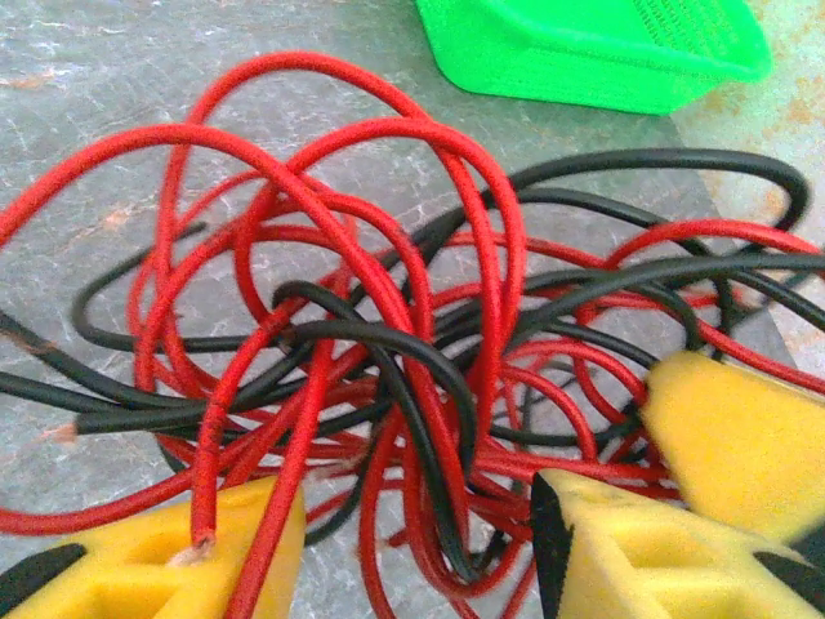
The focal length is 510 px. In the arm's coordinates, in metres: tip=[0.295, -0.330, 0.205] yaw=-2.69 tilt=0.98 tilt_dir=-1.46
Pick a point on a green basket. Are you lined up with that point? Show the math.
Green basket: at (649, 57)
Where the gripper would land if lowered straight down: (249, 533)
Offset right in the image ≈ 0.248 m
Offset up in the image ≈ 0.346 m
Image right, in the arm's axes = (cos(yaw), sin(yaw)) = (cos(-2.69), sin(-2.69)) = (-0.900, -0.436)
Image up, in the arm's axes = (-sin(yaw), cos(yaw)) = (0.436, -0.900)
Move = offset right · image right + offset up · image up = 0.248 · (-0.900, -0.436) + 0.346 · (0.436, -0.900) = (-0.072, -0.420) m
New position = tip + move = (0.295, -0.330) + (-0.072, -0.420) = (0.223, -0.750) m
Length of the move = √((-0.072)² + (-0.420)²) = 0.426 m
Lined up (within 0.02 m)? 0.426 ≥ 0.02, so no
